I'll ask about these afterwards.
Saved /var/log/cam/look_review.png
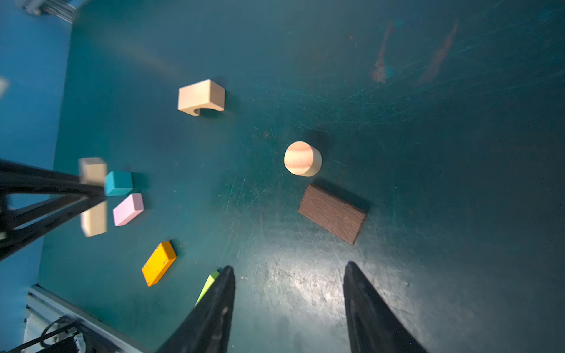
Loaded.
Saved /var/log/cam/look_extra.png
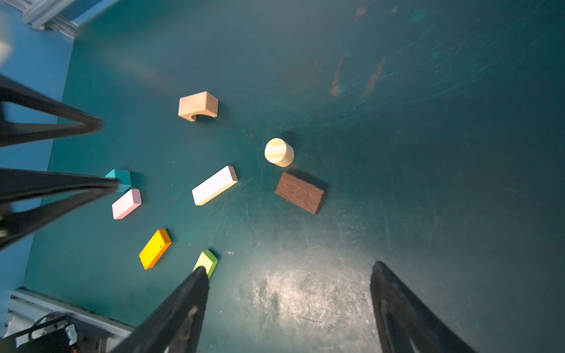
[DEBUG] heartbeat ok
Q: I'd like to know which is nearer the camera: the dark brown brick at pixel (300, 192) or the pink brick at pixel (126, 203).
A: the dark brown brick
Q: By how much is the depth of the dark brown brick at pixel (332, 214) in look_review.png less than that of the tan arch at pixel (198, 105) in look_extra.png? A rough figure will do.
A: 13 cm
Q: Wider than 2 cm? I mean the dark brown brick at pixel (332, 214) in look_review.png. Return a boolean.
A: true
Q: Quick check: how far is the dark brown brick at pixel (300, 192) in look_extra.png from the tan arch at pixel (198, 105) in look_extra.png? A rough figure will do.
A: 21 cm
